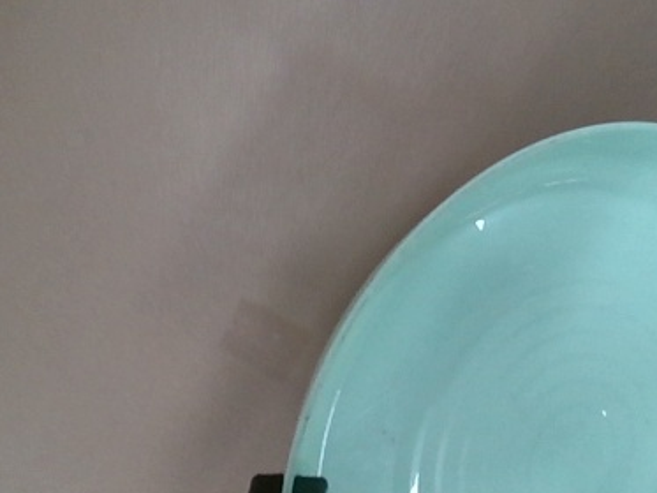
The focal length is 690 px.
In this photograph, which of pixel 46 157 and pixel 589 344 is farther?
pixel 46 157

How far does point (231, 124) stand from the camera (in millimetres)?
239

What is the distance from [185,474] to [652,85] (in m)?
0.223

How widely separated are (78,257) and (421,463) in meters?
0.146

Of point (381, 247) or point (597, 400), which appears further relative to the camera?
point (381, 247)

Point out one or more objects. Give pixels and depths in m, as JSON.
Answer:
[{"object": "green plate", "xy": [589, 411], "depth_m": 0.193}]

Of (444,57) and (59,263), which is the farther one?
(59,263)

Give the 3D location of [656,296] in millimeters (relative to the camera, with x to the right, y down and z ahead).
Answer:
(92, 14, 190)

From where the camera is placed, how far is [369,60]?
23.2 cm

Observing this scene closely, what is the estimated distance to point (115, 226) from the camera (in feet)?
0.816

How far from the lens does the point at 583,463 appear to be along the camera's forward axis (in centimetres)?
19.5

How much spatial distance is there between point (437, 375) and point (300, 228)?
3.28 inches

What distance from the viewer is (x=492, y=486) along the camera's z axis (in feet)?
0.629

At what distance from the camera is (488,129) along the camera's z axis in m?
0.235

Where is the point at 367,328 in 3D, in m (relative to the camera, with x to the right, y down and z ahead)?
(0.010, 0.021, 0.178)

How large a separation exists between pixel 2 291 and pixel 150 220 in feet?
0.212

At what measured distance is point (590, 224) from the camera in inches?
7.21

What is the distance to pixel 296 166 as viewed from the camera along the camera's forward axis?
0.241 metres
